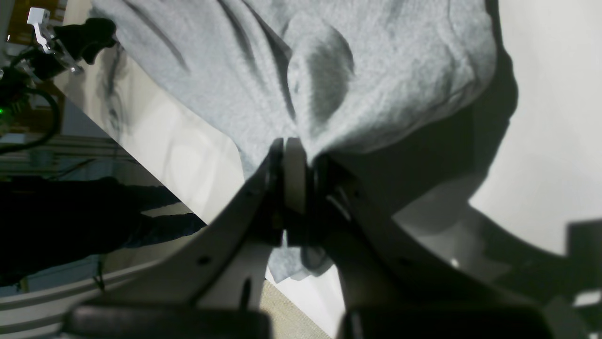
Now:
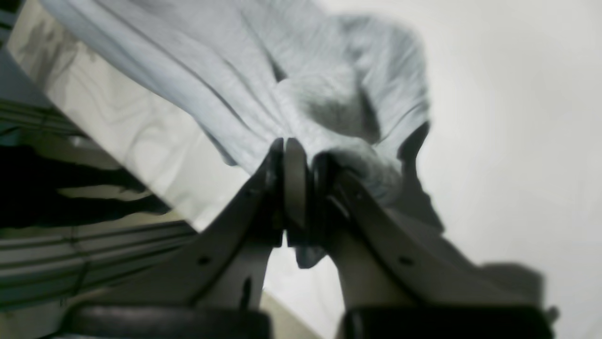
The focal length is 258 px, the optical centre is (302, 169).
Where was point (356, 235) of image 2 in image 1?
on the gripper
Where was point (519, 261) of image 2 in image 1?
out of view
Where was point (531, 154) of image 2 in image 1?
out of view
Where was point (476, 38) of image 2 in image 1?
out of view
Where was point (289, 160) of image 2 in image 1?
on the gripper
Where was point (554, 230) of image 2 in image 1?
out of view
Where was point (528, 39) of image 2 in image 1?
out of view
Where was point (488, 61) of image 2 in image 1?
out of view
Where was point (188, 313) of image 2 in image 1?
on the gripper
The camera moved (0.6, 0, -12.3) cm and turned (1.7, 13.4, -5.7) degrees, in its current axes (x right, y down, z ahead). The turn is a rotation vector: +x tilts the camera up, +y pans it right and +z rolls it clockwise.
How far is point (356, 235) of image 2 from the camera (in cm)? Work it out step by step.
In image 1: it moves with the camera, so can't triangulate
Estimated depth ~ 7.3 cm
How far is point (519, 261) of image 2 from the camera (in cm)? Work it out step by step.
In image 1: out of view, so can't triangulate
Estimated depth ~ 26.1 cm
